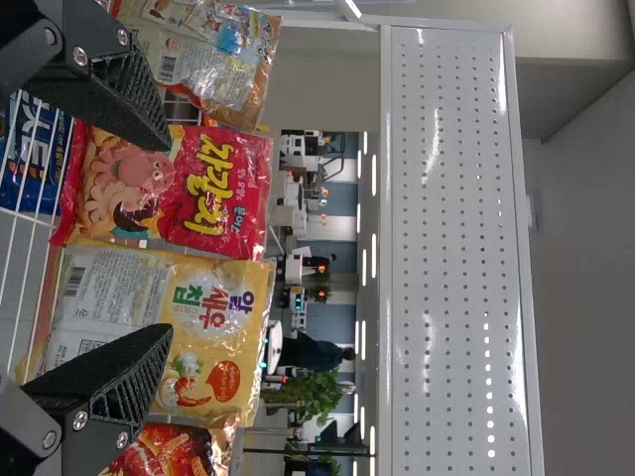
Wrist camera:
Q1. Length of the straight line joining the point at [158, 160] and the panel at [456, 249]?
A1. Roughly 0.365 m

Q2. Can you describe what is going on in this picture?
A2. The view is turned sideways and shows colorful snack packages with Korean writing on a wire rack, with two dark gripper fingers reaching in from the left. A pale panel full of small holes stands beside them. In the background there is a room with bright ceiling lights, a leafy plant, various equipment and a person in dark clothing.

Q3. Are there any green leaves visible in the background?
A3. Yes, there is a leafy green plant in the background.

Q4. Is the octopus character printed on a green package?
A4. No, the octopus character is on a red and pink package.

